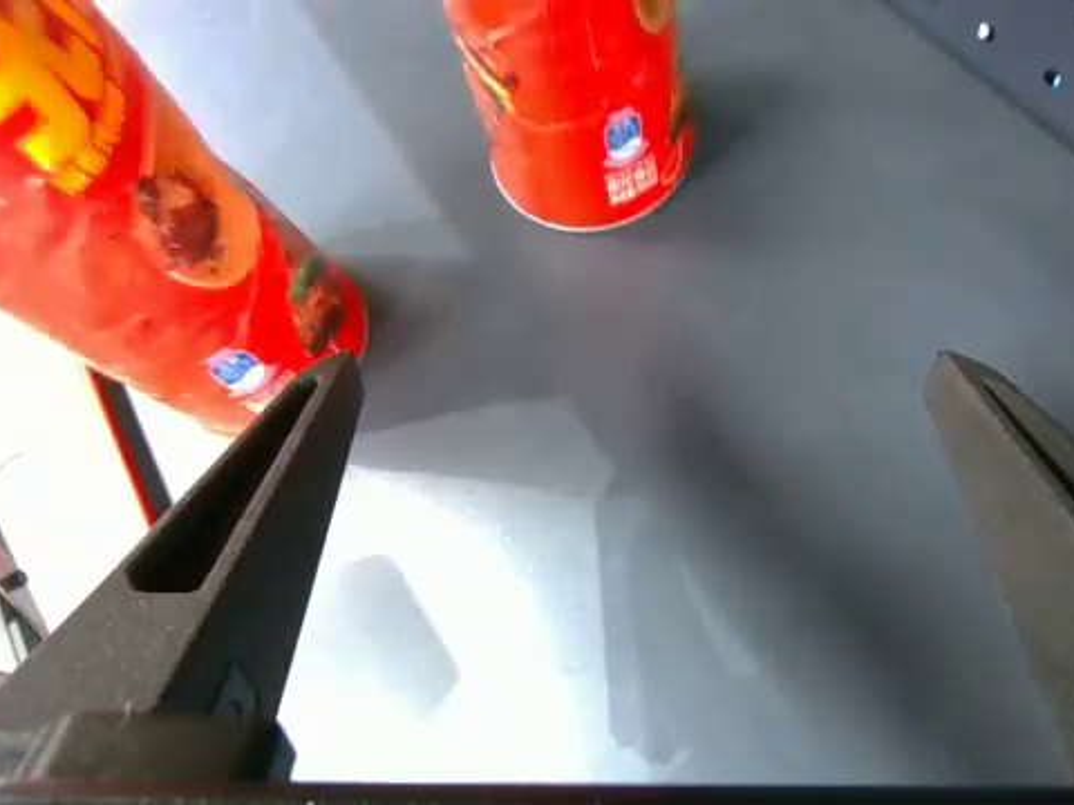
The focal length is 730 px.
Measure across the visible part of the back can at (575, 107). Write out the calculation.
Actual size ≈ 5.9 cm
Endpoints: (481, 122), (683, 91)
Size in the image = √((683 − 481)² + (122 − 91)²) = 204 px
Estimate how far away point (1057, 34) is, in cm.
20.7
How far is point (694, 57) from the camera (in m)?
0.262
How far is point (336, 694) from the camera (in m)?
0.197
